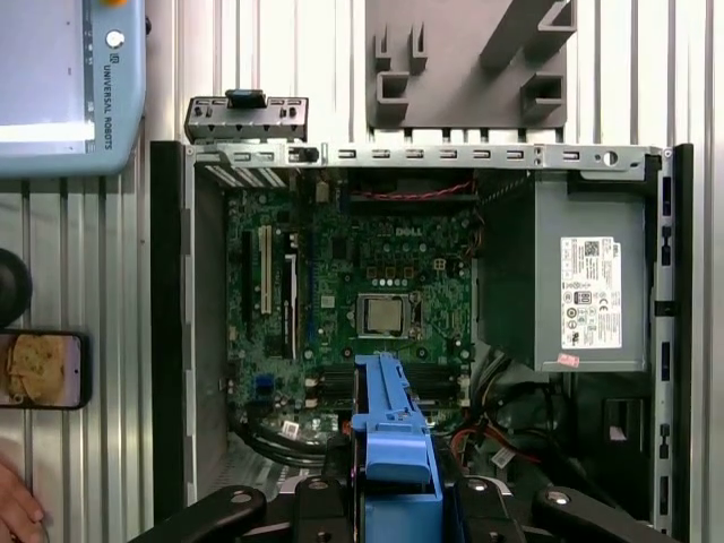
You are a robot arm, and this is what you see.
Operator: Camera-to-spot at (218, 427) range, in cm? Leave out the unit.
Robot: 42.2
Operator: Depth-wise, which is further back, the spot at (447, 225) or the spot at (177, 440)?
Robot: spot at (447, 225)
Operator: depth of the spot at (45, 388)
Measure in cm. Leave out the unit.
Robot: 44.6
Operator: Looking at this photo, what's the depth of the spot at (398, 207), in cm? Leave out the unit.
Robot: 34.0
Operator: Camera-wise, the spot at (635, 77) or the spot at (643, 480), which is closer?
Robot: spot at (643, 480)
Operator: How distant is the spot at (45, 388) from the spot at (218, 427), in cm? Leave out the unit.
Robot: 18.7
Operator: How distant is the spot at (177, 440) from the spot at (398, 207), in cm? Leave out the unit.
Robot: 22.4
